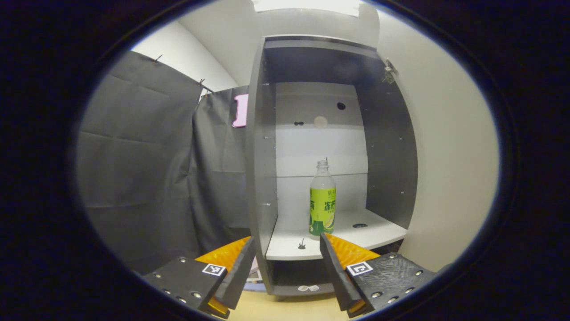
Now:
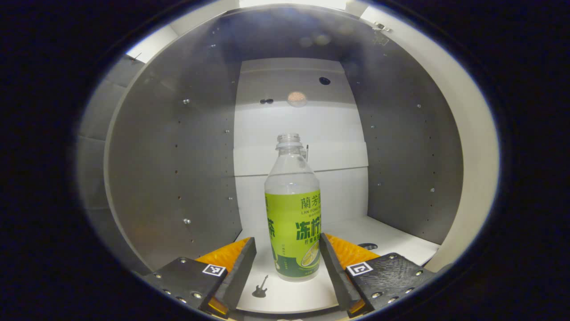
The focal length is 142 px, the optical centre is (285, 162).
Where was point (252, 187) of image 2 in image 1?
[287, 185]
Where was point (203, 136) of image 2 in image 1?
[268, 155]
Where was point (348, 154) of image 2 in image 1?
[355, 164]
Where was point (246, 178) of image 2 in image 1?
[283, 178]
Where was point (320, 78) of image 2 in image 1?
[338, 104]
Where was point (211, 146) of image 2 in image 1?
[270, 160]
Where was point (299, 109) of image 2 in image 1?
[322, 130]
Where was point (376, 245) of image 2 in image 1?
[366, 225]
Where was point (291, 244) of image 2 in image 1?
[321, 213]
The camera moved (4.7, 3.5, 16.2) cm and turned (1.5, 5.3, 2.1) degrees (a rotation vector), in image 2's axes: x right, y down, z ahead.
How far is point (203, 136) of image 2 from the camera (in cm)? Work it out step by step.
Match in image 1: (268, 155)
Lens distortion: too large to triangulate
Depth ≈ 18.3 cm
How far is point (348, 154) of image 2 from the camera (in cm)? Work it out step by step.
Match in image 1: (355, 164)
Lens distortion: too large to triangulate
Depth ≈ 33.9 cm
